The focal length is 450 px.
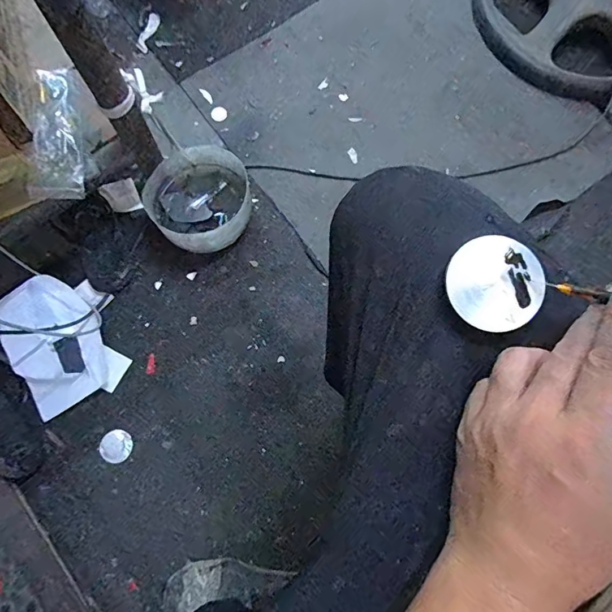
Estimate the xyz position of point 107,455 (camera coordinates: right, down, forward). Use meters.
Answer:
(-0.300, 0.225, 0.685)

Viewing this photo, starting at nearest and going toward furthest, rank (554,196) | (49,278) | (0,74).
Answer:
1. (0,74)
2. (49,278)
3. (554,196)

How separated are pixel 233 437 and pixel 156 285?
276 mm

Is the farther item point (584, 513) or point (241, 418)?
point (241, 418)

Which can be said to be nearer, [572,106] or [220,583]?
[220,583]

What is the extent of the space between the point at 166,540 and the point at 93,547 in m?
0.104

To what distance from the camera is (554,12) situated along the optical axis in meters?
0.849

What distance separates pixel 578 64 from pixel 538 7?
0.141m

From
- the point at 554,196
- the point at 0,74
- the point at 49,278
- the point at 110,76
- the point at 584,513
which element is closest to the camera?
the point at 584,513

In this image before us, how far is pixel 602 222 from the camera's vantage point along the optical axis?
31.28 inches

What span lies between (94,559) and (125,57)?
85.2 centimetres

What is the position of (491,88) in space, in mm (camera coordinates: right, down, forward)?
(344, -402, 840)

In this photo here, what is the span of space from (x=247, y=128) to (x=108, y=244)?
0.319 m

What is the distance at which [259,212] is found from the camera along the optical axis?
0.780 m

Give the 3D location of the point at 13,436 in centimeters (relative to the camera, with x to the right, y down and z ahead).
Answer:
(-42.7, 19.1, 66.2)

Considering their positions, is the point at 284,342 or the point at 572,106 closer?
the point at 284,342

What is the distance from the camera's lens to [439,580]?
0.771 feet

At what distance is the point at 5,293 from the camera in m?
0.681

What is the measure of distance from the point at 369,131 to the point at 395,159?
0.239 ft

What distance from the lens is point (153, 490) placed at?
2.217ft

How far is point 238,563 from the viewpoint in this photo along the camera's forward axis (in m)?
0.626

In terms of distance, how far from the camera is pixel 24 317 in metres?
0.684

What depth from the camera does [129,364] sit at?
0.726 meters
